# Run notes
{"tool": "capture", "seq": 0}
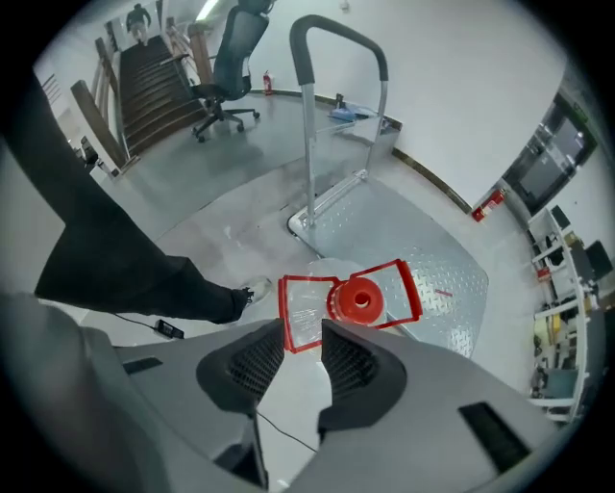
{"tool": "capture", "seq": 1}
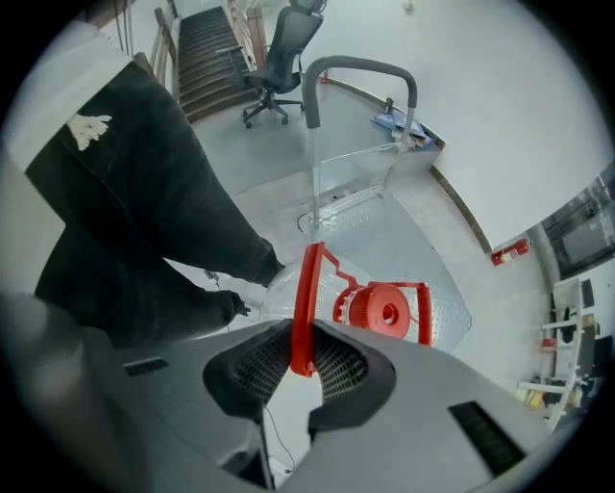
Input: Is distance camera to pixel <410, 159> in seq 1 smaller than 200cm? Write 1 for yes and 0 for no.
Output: 1
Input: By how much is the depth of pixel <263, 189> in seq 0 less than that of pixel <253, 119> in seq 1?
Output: 35.9cm
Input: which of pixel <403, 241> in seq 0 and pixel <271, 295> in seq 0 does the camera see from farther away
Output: Pixel <271, 295> in seq 0
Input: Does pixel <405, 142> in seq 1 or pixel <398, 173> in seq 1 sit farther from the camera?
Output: Pixel <398, 173> in seq 1
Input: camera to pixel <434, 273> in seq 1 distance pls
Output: 62.7cm
